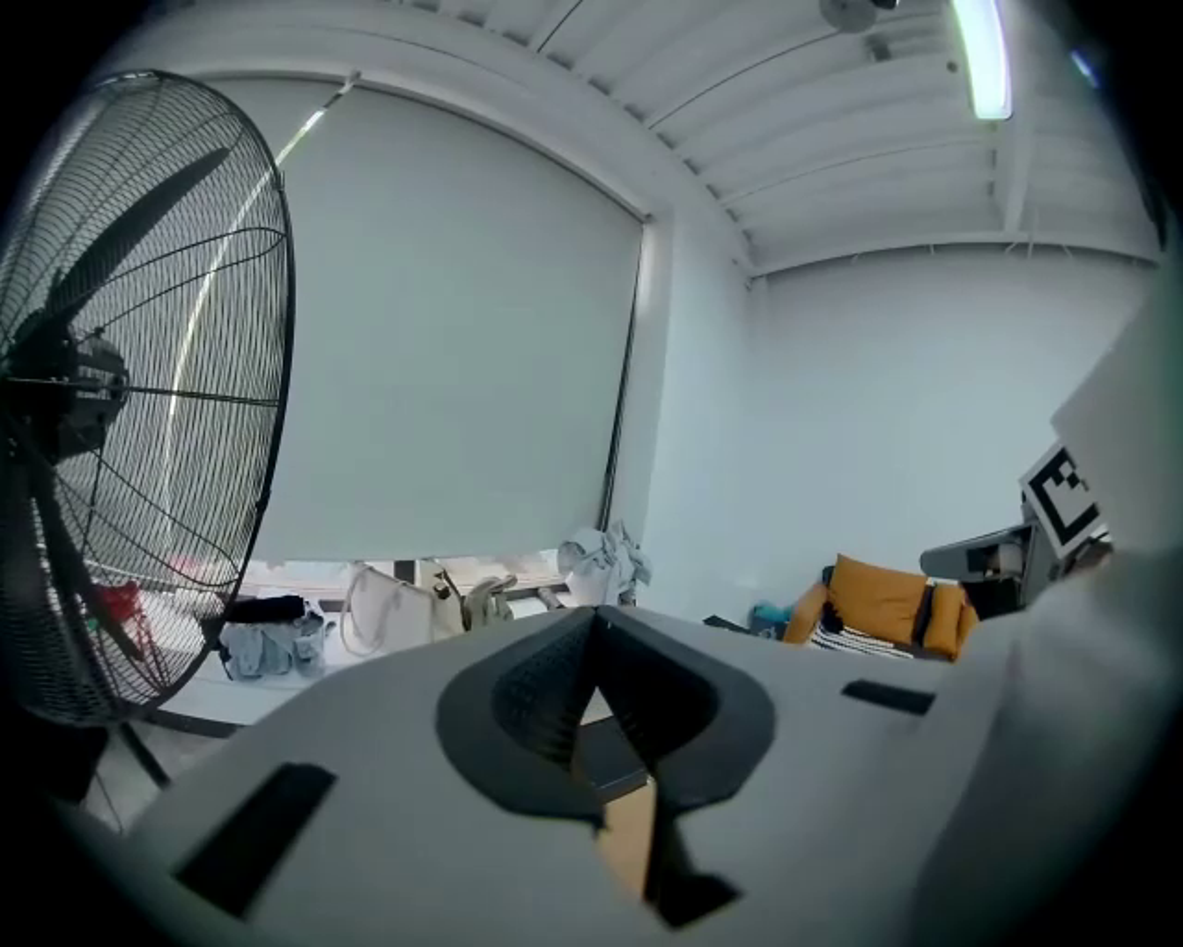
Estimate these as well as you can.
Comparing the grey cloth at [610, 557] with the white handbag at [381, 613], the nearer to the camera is the white handbag.
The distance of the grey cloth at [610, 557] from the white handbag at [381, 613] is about 816 mm.
